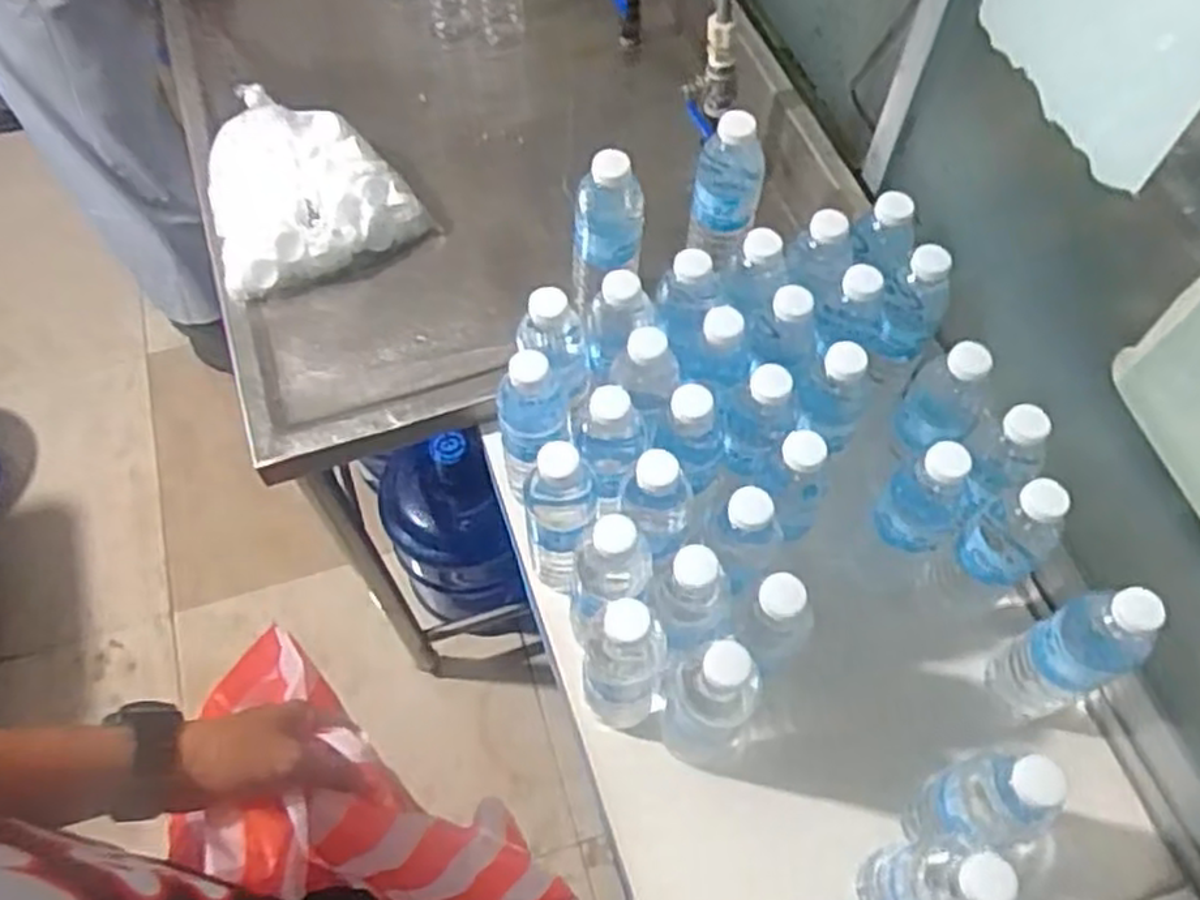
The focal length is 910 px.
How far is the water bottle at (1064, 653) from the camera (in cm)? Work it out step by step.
Opposite edges: (993, 694), (1163, 602)
Actual size ≈ 15.0 cm
Size in the image = √((1163 − 993)² + (694 − 602)²) = 193 px
Distance = focal length × actual size / size in the image = 910 × 15.0 / 193 = 70.7 cm
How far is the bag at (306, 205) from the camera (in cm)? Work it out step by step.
Opposite edges: (212, 220), (432, 220)
Actual size ≈ 23.7 cm
Size in the image = 432 − 212 = 220 px
Distance = focal length × actual size / size in the image = 910 × 23.7 / 220 = 98.0 cm
